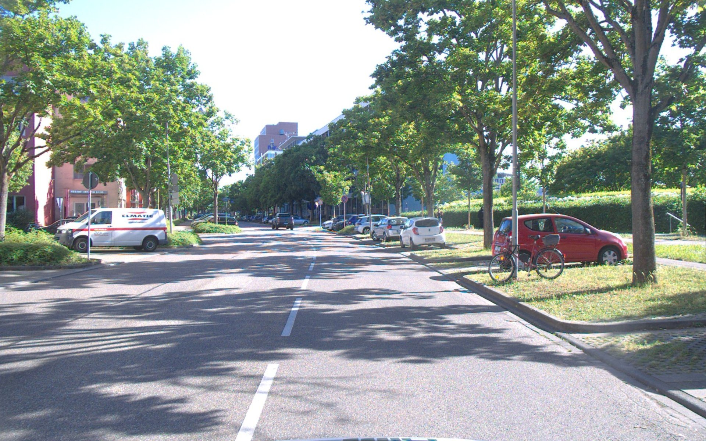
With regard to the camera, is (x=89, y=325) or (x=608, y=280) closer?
(x=89, y=325)

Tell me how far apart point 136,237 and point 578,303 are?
22657 mm

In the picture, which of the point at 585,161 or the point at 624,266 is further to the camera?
the point at 585,161

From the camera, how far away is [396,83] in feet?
74.9

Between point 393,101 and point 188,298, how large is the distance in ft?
39.2

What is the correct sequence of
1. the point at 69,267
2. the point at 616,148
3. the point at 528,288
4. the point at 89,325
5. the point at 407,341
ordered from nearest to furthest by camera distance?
1. the point at 407,341
2. the point at 89,325
3. the point at 528,288
4. the point at 69,267
5. the point at 616,148

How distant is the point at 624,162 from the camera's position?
54665mm

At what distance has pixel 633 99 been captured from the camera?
11344 millimetres

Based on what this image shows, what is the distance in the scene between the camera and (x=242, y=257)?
80.1 ft

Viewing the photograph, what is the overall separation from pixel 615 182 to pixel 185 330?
55338 mm

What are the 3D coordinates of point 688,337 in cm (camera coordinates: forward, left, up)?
(747, -415, -145)

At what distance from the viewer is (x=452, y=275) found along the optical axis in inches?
628

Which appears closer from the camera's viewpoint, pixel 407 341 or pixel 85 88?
pixel 407 341

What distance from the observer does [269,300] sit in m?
10.9

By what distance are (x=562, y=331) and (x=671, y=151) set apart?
17.0 m

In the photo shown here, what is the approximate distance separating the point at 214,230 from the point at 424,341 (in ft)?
158

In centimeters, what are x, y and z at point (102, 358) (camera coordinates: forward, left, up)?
(666, 287, -151)

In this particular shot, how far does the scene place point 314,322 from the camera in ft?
28.9

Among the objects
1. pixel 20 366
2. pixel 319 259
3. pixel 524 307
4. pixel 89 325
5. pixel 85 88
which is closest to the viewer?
pixel 20 366

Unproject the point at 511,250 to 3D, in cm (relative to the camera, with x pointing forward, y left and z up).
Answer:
(1345, -345, -72)

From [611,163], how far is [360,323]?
50.3 meters

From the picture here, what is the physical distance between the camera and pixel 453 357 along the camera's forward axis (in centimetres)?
664

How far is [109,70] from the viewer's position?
1790 centimetres
